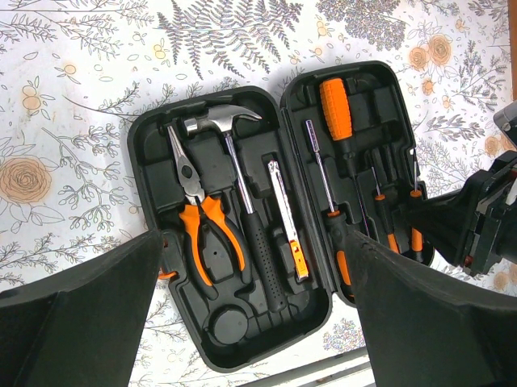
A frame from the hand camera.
the open tool case near (219,355) lateral side: Left.
sideways alignment to the orange latch near (167,276): 0.076 m left.
the open tool case near (219,355) camera distance: 0.300 m.
the orange latch near (167,276) distance along gripper axis: 0.040 m.
lateral gap to the thin screwdriver near (325,186): 0.072 m right.
